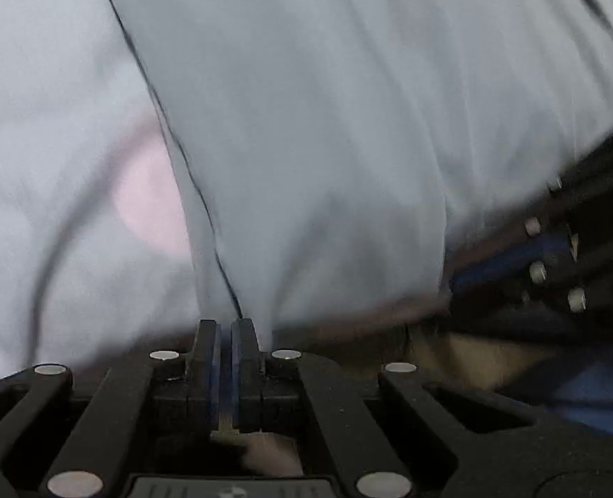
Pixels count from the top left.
From the camera, how far is the garment @ (299, 33)? Spell it out.
=> Twenty-three centimetres.
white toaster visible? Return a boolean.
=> False
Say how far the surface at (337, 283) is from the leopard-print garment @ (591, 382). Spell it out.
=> Leopard-print garment not found.
